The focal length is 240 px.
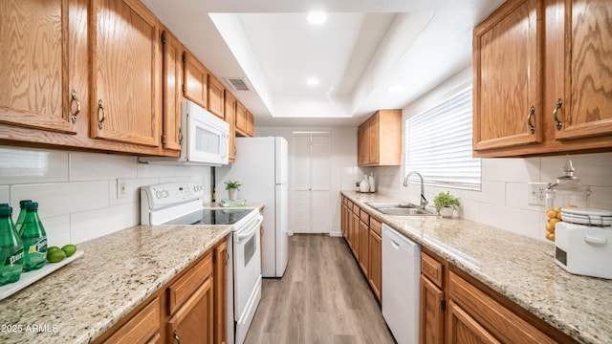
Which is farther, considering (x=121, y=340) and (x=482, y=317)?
(x=482, y=317)

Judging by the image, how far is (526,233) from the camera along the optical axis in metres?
1.41

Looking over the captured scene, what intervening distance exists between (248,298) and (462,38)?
2.45 meters

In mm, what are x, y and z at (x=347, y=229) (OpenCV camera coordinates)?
(685, 952, 3920)

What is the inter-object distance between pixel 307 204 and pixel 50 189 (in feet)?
12.8

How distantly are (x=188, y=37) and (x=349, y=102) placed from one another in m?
2.72

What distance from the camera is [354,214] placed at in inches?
132

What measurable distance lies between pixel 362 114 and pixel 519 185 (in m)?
2.38

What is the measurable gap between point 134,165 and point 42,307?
1134mm

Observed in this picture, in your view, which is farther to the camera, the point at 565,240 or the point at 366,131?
the point at 366,131

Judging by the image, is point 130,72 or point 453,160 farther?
point 453,160

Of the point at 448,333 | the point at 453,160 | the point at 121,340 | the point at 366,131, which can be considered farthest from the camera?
the point at 366,131

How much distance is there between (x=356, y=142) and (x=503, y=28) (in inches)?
139

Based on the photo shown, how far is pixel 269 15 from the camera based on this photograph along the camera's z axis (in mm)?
1896

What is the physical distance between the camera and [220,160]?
7.10ft

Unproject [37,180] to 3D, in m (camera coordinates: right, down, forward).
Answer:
(-1.16, 0.04, 1.03)

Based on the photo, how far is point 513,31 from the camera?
1.15 m

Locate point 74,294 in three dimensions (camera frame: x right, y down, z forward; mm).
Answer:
(-717, 380, 736)

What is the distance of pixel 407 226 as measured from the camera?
165 cm

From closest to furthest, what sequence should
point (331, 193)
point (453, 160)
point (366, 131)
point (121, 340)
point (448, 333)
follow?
1. point (121, 340)
2. point (448, 333)
3. point (453, 160)
4. point (366, 131)
5. point (331, 193)

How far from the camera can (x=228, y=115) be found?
2.59m

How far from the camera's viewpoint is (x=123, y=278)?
0.85 metres

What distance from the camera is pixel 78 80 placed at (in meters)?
0.91
